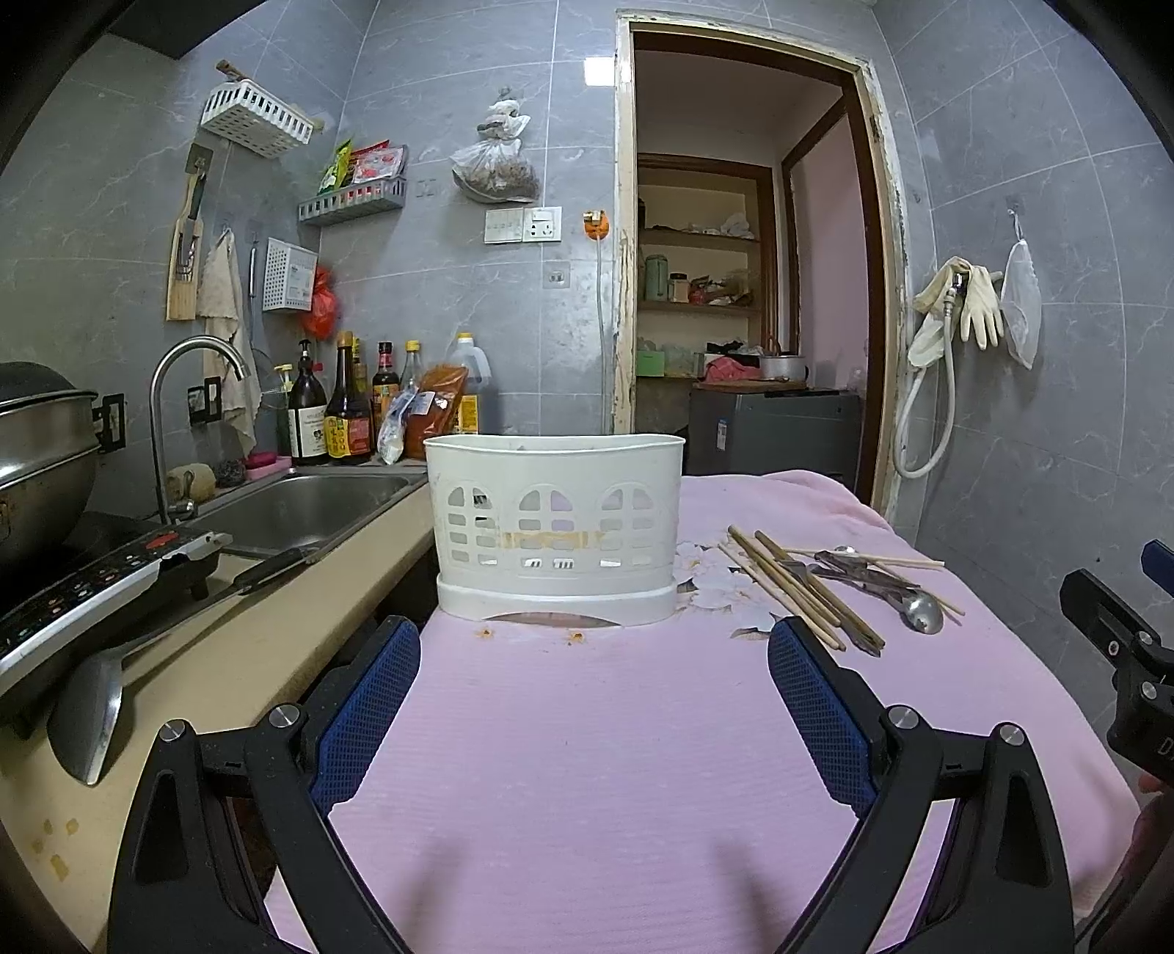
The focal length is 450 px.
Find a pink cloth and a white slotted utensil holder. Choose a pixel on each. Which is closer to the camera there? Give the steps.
Pink cloth: at (587, 733), depth ≈ 21.0 cm
White slotted utensil holder: at (556, 536), depth ≈ 29.8 cm
Compare the depths: 21.0 < 29.8
Answer: pink cloth
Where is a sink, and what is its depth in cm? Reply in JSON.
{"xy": [293, 505], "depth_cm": 72.1}
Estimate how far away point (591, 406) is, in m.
0.97
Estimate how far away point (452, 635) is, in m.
0.30
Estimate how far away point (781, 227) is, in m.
1.83
